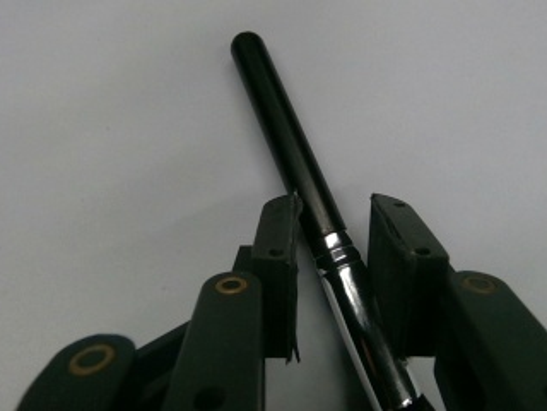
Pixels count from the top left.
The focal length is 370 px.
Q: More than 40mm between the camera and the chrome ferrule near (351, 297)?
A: Yes.
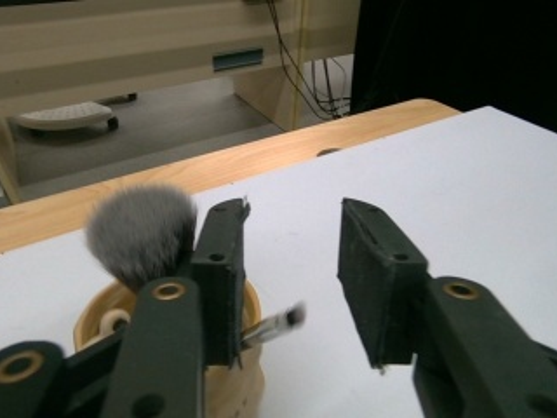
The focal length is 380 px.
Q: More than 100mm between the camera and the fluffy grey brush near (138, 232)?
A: No.
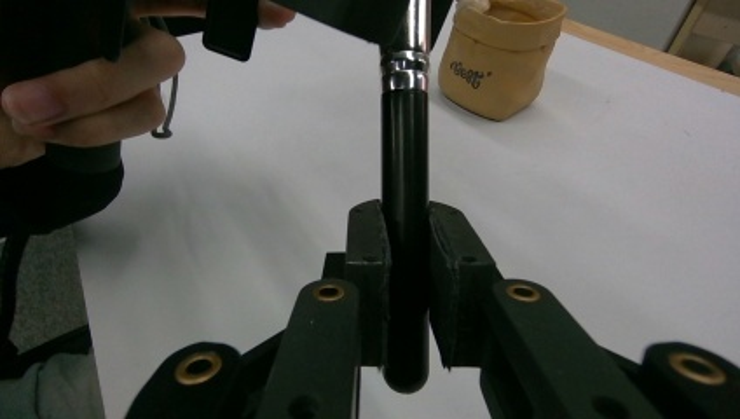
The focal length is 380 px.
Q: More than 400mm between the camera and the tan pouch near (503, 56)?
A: No.
